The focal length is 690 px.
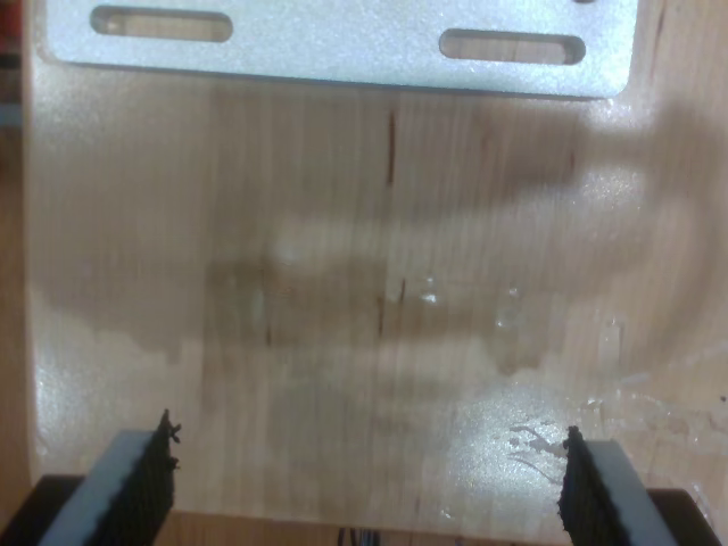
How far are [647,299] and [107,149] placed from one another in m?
0.144

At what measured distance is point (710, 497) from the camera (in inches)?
7.55

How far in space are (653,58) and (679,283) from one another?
5.7 centimetres

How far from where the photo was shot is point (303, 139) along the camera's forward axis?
0.175 meters

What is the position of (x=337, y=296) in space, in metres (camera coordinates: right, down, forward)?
(-0.009, 0.007, 0.184)

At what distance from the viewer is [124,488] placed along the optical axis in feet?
0.347

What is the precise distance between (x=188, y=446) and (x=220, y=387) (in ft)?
0.066

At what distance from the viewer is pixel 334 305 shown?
18.5 centimetres

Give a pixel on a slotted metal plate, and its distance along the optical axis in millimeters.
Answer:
(342,47), 165 millimeters

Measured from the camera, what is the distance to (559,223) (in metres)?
0.177

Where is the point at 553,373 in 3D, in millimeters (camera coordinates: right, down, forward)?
(48, 28, 186)

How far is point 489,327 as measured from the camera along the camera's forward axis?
0.184 m

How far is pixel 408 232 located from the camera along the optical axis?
7.06 inches

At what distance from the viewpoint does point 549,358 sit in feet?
0.608

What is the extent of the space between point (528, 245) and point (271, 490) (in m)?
0.099
